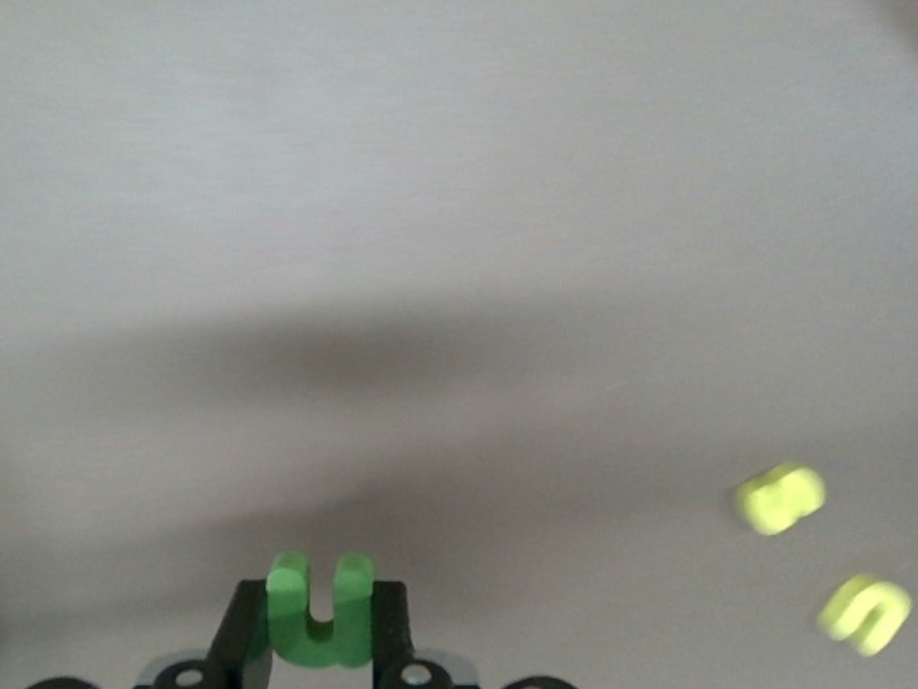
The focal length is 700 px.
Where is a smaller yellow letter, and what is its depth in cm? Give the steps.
Pixel: (865, 614)
Endpoints: (838, 592), (896, 634)
Size in pixels = sqrt((896 - 838)^2 + (634 - 592)^2) = 72 px
Real size ≈ 2.6 cm
Distance from the camera = focal length * real size / size in pixels = 700 * 2.6 / 72 = 25.3 cm
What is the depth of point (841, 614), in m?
0.26
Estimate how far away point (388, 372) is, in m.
0.24
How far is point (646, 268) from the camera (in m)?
0.24
